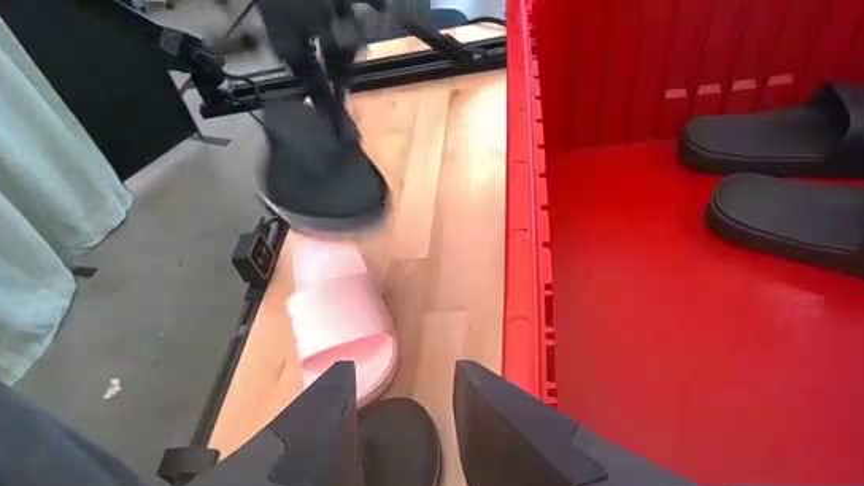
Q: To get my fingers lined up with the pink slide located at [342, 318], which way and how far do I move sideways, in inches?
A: left by 1.2 inches
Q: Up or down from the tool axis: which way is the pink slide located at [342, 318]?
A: down
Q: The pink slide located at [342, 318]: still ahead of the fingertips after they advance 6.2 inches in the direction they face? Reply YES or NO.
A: YES
